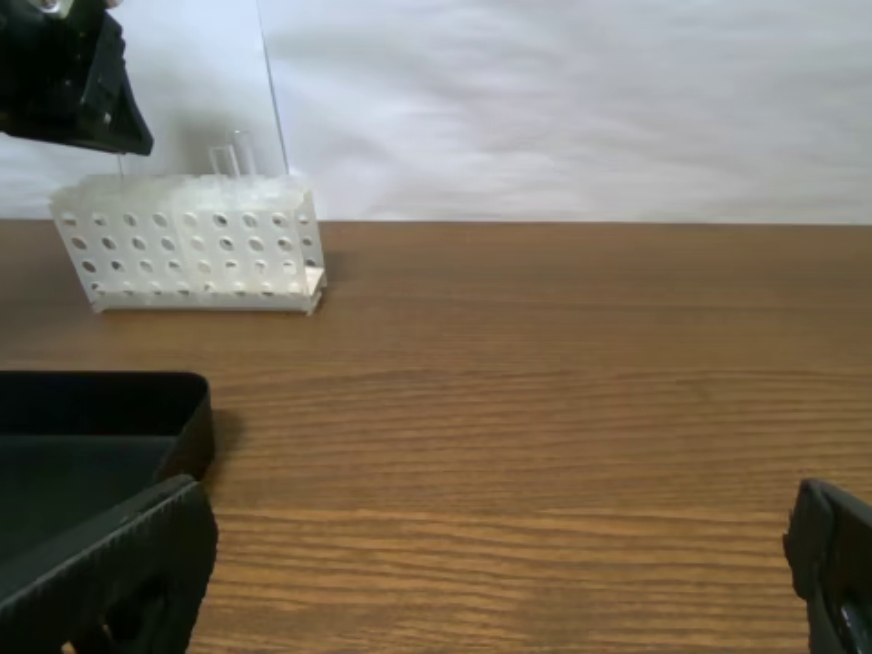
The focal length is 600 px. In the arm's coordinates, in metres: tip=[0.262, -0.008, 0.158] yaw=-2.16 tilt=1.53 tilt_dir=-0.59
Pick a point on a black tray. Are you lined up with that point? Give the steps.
Black tray: at (79, 436)
Spot straight below the gripper: below the image
Error right in the image ≈ -0.250 m
Error up in the image ≈ 0.194 m
Image right, in the arm's axes = (cos(yaw), sin(yaw)) = (cos(-2.16), sin(-2.16)) = (-0.556, -0.831)
Image up, in the arm's axes = (-sin(yaw), cos(yaw)) = (0.831, -0.556)
Move = error right × image right + error up × image up = -0.250 × (-0.556, -0.831) + 0.194 × (0.831, -0.556) = (0.300, 0.100) m
New position = tip + move = (0.262, -0.008) + (0.300, 0.100) = (0.562, 0.092) m
Distance to move = √(0.300² + 0.100²) = 0.316 m
Lined up (within 0.02 m)? 0.316 ≥ 0.02, so no
